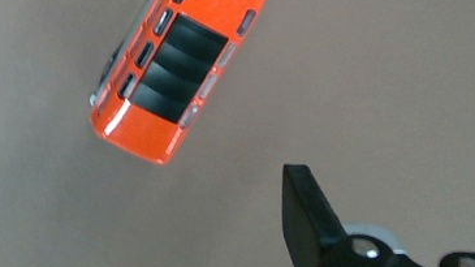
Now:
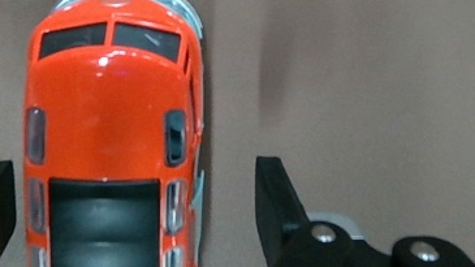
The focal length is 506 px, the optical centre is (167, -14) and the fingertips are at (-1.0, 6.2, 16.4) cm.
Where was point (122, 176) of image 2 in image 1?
[213, 28]
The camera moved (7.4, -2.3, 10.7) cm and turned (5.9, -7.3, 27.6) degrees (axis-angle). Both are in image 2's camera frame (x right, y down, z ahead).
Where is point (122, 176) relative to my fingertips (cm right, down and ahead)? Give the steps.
In image 1: (213, 28)
Lens distortion: small
With the camera's turn undone = (213, 28) rotated by (-5.9, 7.3, -27.6) degrees = (305, 38)
Disparity in x = 305 - 122 = 183 px
Pixels from centre = 305 - 167 = 138 px
Depth = (focal length · move right - pixels from centre · move ahead) / disparity = (506 · 7.4 - 138 · 10.7) / 183 = (3744.4 - 1476.6) / 183 = 2267.8 / 183 = 12.4 cm
Right of the camera = (x - centre x) · depth / focal length = (122 - 167) · 12.4 / 506 = -1.1 cm
Down from the camera = (y - centre y) · depth / focal length = (176 - (-14)) · 12.4 / 506 = 4.7 cm
Offset = (right, down, depth) - fingertips = (-1.1, 4.7, 12.4) - (-1.0, 6.2, 16.4) = (-0.1, -1.5, -4.0) cm
Would closing now pinch that exact spot? no
